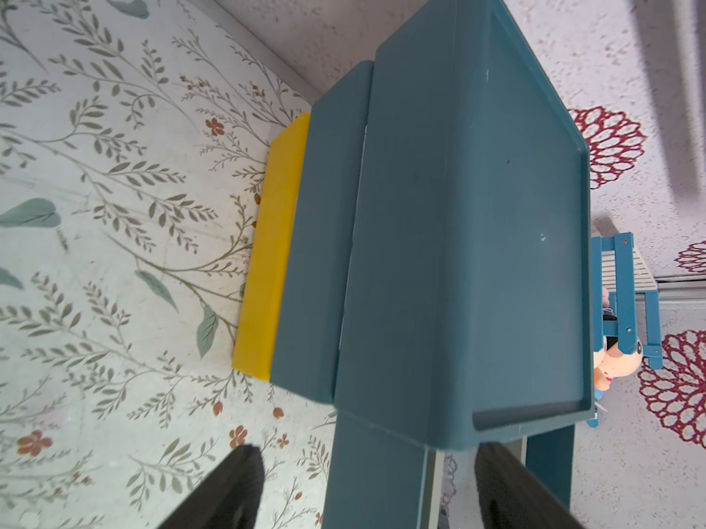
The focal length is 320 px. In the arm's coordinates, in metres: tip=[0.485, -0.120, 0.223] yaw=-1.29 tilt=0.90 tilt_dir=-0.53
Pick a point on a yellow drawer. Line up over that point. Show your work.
Yellow drawer: pixel (270, 245)
Spot straight below the gripper: (377, 459)
Offset right in the image: about 0.037 m, after correcting for the viewing angle (in raw pixels, the point is left of the landing spot)
Offset up in the image: about 0.092 m
Image right, in the arm's axes = (cos(yaw), sin(yaw)) = (cos(-1.29), sin(-1.29)) = (0.277, -0.961)
Image up, in the arm's axes = (-sin(yaw), cos(yaw)) = (0.961, 0.277)
Move = offset right * image right + offset up * image up = 0.037 * (0.277, -0.961) + 0.092 * (0.961, 0.277) = (0.099, -0.010) m
Target = tip + move = (0.485, -0.120) + (0.099, -0.010) = (0.584, -0.130) m
Length of the move = sqrt(0.099^2 + (-0.010)^2) = 0.100 m
Lined up to begin with (within 0.02 m)? 0.100 >= 0.02, so no
